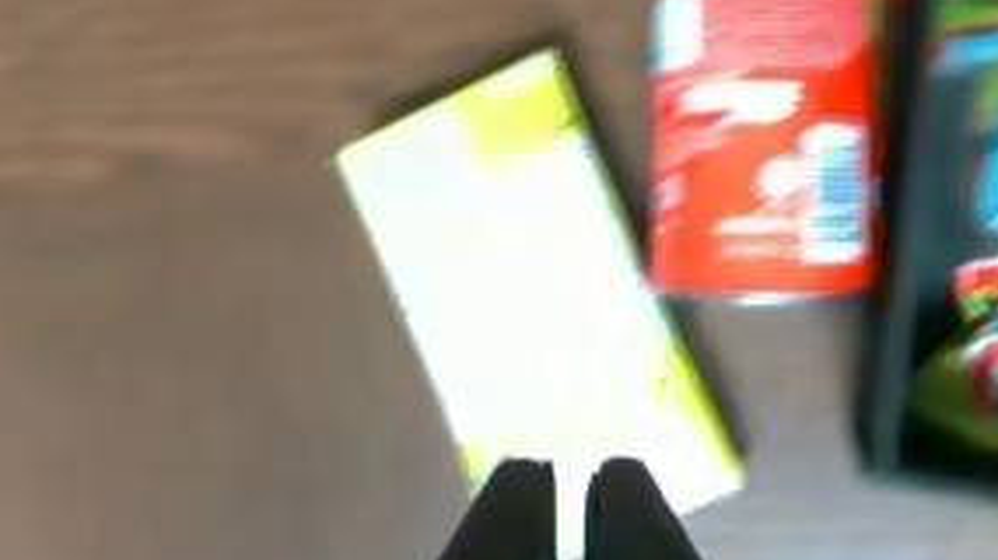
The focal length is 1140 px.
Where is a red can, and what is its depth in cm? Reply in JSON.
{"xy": [768, 124], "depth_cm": 31.2}
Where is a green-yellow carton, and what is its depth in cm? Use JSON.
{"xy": [530, 313], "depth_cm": 35.4}
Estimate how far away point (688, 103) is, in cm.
32.3
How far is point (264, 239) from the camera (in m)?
0.411
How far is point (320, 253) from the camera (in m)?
0.406
